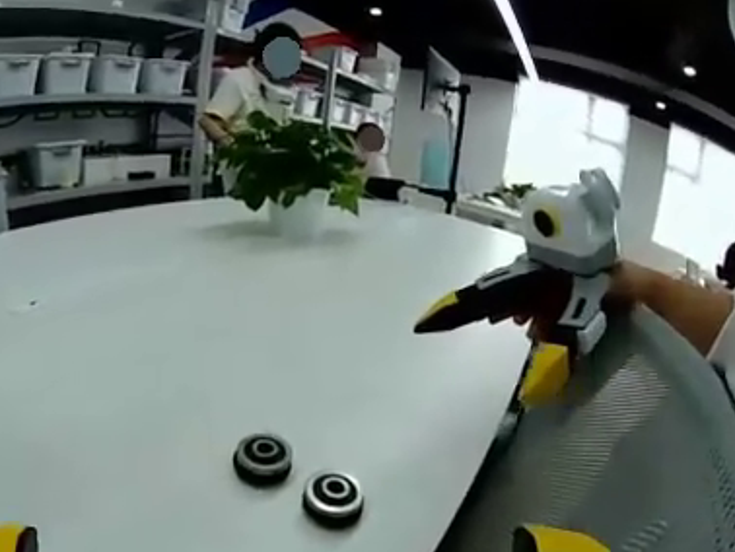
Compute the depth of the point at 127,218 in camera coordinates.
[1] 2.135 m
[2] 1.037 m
2
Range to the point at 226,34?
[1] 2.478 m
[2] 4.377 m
1
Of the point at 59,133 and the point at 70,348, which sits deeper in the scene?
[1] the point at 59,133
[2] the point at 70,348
1
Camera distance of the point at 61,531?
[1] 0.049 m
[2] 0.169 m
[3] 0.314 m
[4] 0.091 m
2
